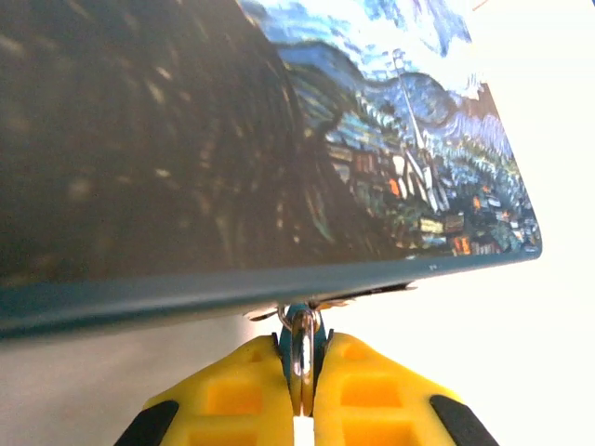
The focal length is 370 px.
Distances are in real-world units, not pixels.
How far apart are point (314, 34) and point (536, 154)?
1.855 ft

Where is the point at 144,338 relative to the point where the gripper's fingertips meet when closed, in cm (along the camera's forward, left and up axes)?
(0.7, 4.4, 0.2)

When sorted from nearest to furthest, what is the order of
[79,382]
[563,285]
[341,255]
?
[341,255], [79,382], [563,285]

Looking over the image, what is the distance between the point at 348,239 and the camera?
6.7cm

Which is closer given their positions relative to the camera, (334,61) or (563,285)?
(334,61)

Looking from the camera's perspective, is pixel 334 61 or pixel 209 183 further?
pixel 334 61

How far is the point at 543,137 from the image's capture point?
522 millimetres

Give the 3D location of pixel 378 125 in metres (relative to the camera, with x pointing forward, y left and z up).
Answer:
(0.085, -0.019, 0.022)

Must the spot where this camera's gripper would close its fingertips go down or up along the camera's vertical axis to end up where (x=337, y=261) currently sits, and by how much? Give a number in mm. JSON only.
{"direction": "up", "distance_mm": 28}

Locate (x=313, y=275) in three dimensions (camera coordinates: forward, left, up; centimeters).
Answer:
(5.9, -0.2, -0.9)

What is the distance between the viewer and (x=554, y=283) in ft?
1.310

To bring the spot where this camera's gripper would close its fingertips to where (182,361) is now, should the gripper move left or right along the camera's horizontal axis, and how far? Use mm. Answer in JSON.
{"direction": "left", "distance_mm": 36}

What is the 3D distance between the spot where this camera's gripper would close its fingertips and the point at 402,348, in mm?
98

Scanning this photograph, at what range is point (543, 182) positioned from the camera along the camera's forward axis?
0.513 m

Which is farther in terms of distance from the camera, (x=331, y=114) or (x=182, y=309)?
(x=331, y=114)

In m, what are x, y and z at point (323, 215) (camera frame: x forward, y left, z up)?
(0.065, -0.004, 0.001)

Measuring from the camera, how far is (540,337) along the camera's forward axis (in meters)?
0.314

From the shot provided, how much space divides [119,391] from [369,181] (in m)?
0.080

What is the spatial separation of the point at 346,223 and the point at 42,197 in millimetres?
47

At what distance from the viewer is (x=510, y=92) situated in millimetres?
560

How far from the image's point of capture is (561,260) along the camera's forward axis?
461 mm

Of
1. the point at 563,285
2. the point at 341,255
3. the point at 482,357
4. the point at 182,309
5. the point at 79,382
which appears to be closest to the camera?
the point at 182,309

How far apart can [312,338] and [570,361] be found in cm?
39.2

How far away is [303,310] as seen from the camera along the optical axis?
3.01 inches

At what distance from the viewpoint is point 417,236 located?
8.2 cm

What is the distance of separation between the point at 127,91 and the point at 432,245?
70mm

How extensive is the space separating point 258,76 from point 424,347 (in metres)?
0.170
